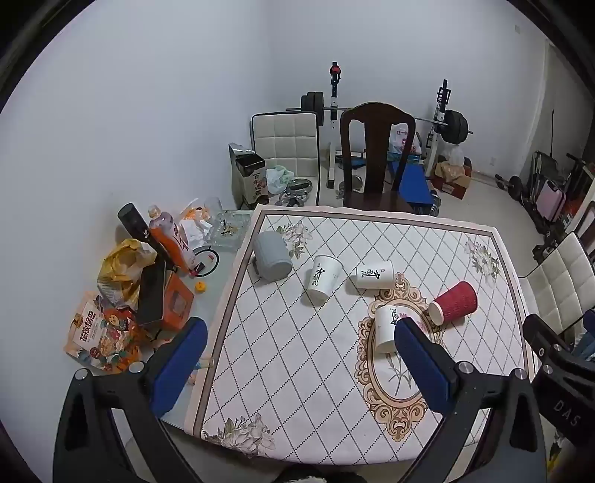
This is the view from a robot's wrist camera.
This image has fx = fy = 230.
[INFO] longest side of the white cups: 10.2 cm
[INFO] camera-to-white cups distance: 51.2 cm
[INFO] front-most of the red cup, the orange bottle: the red cup
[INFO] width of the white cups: 6.1 cm
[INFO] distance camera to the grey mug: 53.6 cm
